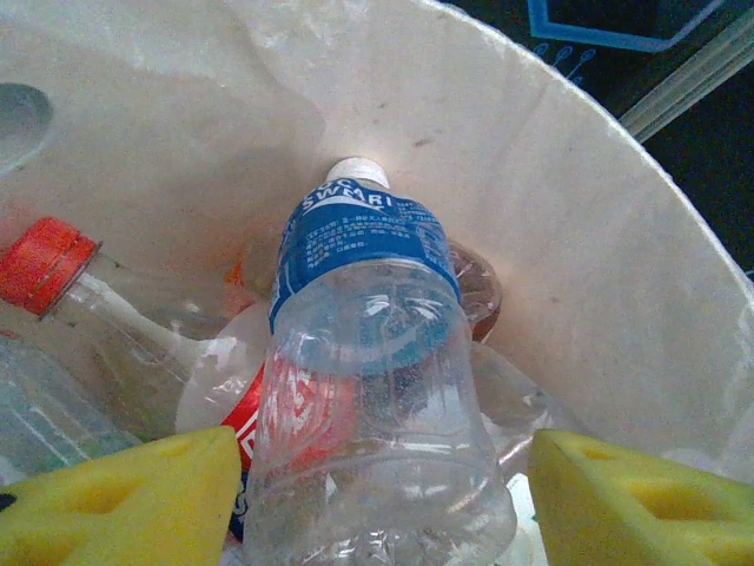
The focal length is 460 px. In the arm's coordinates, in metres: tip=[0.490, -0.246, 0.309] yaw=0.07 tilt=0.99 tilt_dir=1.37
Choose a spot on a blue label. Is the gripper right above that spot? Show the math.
Blue label: pixel (365, 235)
Where the gripper would land: (383, 450)
Offset right in the picture: about 0.000 m
Offset up in the picture: about 0.062 m
Picture right, in the arm's axes = (cos(yaw), sin(yaw)) = (cos(0.07), sin(0.07)) = (0.998, 0.070)
Picture up, in the arm's axes = (-sin(yaw), cos(yaw)) = (-0.070, 0.998)
Move = offset right * picture right + offset up * picture up = 0.000 * (0.998, 0.070) + 0.062 * (-0.070, 0.998) = (-0.004, 0.062) m
Goal = tip + move = (0.490, -0.246) + (-0.004, 0.062) = (0.486, -0.184) m
Distance to move = sqrt((-0.004)^2 + 0.062^2) = 0.062 m
Lined up (within 0.02 m)? 0.062 >= 0.02, so no
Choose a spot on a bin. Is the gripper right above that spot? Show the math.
Bin: pixel (567, 201)
Where the gripper would land: (383, 450)
Offset right in the picture: about 0.079 m
Offset up in the picture: about 0.094 m
Picture right, in the arm's axes = (cos(yaw), sin(yaw)) = (cos(0.07), sin(0.07)) = (0.998, 0.070)
Picture up, in the arm's axes = (-sin(yaw), cos(yaw)) = (-0.070, 0.998)
Move = offset right * picture right + offset up * picture up = 0.079 * (0.998, 0.070) + 0.094 * (-0.070, 0.998) = (0.072, 0.099) m
Goal = tip + move = (0.490, -0.246) + (0.072, 0.099) = (0.562, -0.147) m
Distance to move = sqrt(0.072^2 + 0.099^2) = 0.122 m
Lined up (within 0.02 m)? 0.122 >= 0.02, so no
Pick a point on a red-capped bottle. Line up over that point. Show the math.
Red-capped bottle: pixel (48, 265)
Where the gripper would land: (383, 450)
Offset right in the picture: about -0.088 m
Offset up in the picture: about 0.055 m
Picture right, in the arm's axes = (cos(yaw), sin(yaw)) = (cos(0.07), sin(0.07)) = (0.998, 0.070)
Picture up, in the arm's axes = (-sin(yaw), cos(yaw)) = (-0.070, 0.998)
Move = offset right * picture right + offset up * picture up = -0.088 * (0.998, 0.070) + 0.055 * (-0.070, 0.998) = (-0.092, 0.049) m
Goal = tip + move = (0.490, -0.246) + (-0.092, 0.049) = (0.398, -0.197) m
Distance to move = sqrt((-0.092)^2 + 0.049^2) = 0.104 m
Lined up already (within 0.02 m)? 0.104 >= 0.02, so no
